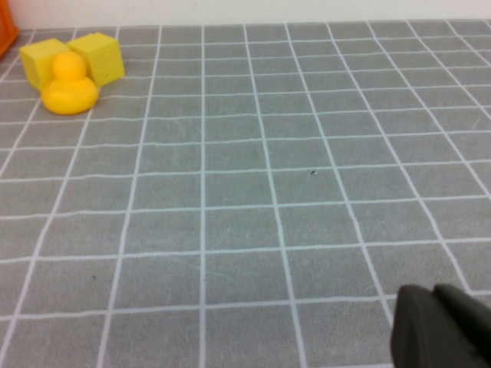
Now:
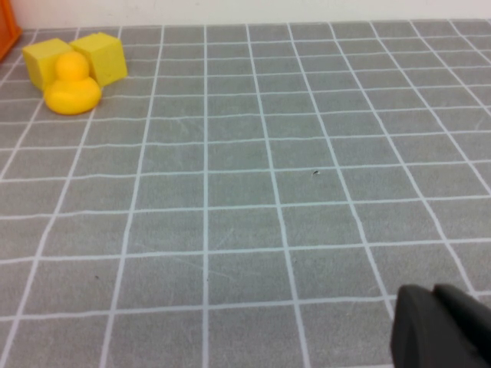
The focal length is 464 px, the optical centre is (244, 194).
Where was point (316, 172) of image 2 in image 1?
[313, 172]
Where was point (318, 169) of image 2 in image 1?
[315, 169]
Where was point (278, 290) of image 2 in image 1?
[275, 289]
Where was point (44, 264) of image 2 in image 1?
[41, 264]
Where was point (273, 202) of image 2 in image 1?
[270, 202]
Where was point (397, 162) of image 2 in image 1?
[394, 162]
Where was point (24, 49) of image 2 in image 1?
[21, 49]
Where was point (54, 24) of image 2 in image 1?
[51, 24]
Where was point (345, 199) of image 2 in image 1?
[342, 199]
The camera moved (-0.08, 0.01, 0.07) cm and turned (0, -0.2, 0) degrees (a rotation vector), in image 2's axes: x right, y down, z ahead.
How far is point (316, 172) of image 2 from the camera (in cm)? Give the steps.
Same point in image 1: (313, 172)
Lens distortion: small
With the camera's turn undone = (313, 172) rotated by (0, 0.2, 0) degrees = (315, 172)
Shift in x = 315 - 316 = -1 px, too small to triangulate
Depth ≈ 35.5 cm
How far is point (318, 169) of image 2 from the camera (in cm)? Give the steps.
Same point in image 1: (315, 169)
Lens distortion: small
With the camera's turn undone = (315, 169) rotated by (0, 0.2, 0) degrees = (317, 169)
Shift in x = 317 - 318 = -1 px, too small to triangulate
Depth ≈ 35.8 cm
